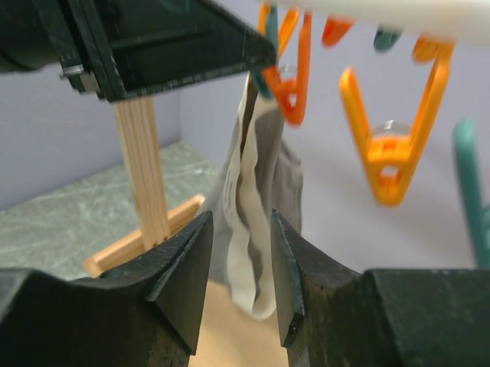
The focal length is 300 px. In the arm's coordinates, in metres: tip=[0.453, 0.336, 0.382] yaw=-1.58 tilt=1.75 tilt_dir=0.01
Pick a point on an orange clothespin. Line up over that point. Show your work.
Orange clothespin: pixel (392, 151)
Going straight down, the gripper lands: below the picture
Gap right in the picture ≈ 0.055 m
Gap up in the picture ≈ -0.006 m (measured parallel to the ground, though from here the point appears above the landing spot)
Picture right, in the arm's axes = (cos(yaw), sin(yaw)) = (cos(-1.58), sin(-1.58)) = (-0.009, -1.000)
Picture up, in the arm's axes = (-sin(yaw), cos(yaw)) = (1.000, -0.009)
Move = gap right × picture right + gap up × picture up = 0.055 × (-0.009, -1.000) + (-0.006) × (1.000, -0.009) = (-0.006, -0.055) m
New position = tip + move = (0.453, 0.336) + (-0.006, -0.055) = (0.447, 0.281) m
Length of the move = √((-0.006)² + (-0.055)²) = 0.055 m
Lined up before the move (within 0.02 m)? 0.055 ≥ 0.02, so no
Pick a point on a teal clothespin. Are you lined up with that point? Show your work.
Teal clothespin: pixel (271, 24)
Going straight down, the gripper lands: below the picture
Gap right in the picture ≈ 0.011 m
Gap up in the picture ≈ 0.110 m
Picture right, in the arm's axes = (cos(yaw), sin(yaw)) = (cos(-1.58), sin(-1.58)) = (-0.009, -1.000)
Picture up, in the arm's axes = (-sin(yaw), cos(yaw)) = (1.000, -0.009)
Move = gap right × picture right + gap up × picture up = 0.011 × (-0.009, -1.000) + 0.110 × (1.000, -0.009) = (0.110, -0.012) m
New position = tip + move = (0.453, 0.336) + (0.110, -0.012) = (0.563, 0.324) m
Length of the move = √(0.110² + (-0.012)²) = 0.111 m
Lined up (within 0.02 m)? 0.111 ≥ 0.02, so no
